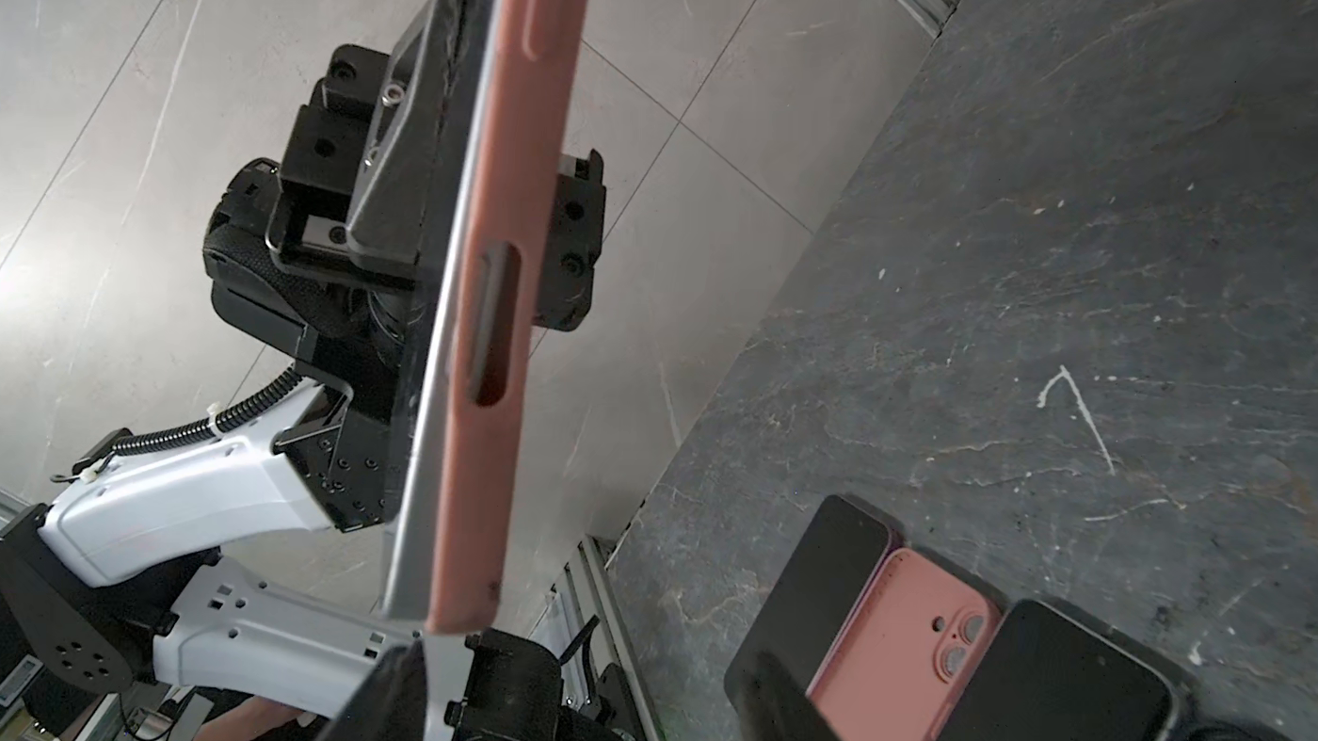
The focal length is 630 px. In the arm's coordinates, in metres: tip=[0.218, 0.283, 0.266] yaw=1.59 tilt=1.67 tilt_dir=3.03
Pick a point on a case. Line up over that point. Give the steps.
Case: at (517, 161)
Where the gripper would land: (572, 676)
Gap right in the picture ≈ 0.051 m (measured parallel to the ground, though from here the point appears left of the landing spot)
Gap up in the picture ≈ 0.004 m
Picture right, in the arm's axes = (cos(yaw), sin(yaw)) = (cos(1.59), sin(1.59)) = (-0.019, 1.000)
Picture up, in the arm's axes = (-sin(yaw), cos(yaw)) = (-1.000, -0.019)
Move = gap right * picture right + gap up * picture up = 0.051 * (-0.019, 1.000) + 0.004 * (-1.000, -0.019) = (-0.005, 0.051) m
Target = tip + move = (0.218, 0.283) + (-0.005, 0.051) = (0.213, 0.334) m
Length of the move = sqrt((-0.005)^2 + 0.051^2) = 0.051 m
Lined up before moving (within 0.02 m)? 0.051 >= 0.02, so no
